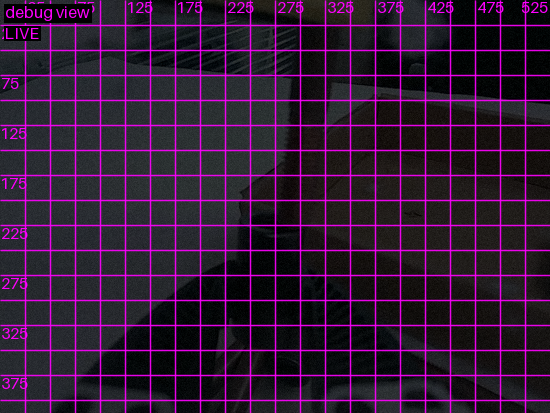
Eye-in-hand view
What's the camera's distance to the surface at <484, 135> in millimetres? It's roughly 268 mm from the lens.
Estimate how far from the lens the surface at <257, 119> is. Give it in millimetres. The surface at <257, 119> sits about 411 mm away.
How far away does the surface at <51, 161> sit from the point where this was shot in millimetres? I'd say 369 mm.
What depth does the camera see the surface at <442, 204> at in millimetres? Around 257 mm.
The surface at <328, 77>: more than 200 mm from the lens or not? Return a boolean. false
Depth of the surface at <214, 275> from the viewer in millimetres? Roughly 121 mm.
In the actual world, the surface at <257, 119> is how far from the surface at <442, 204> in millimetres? They're about 213 mm apart.
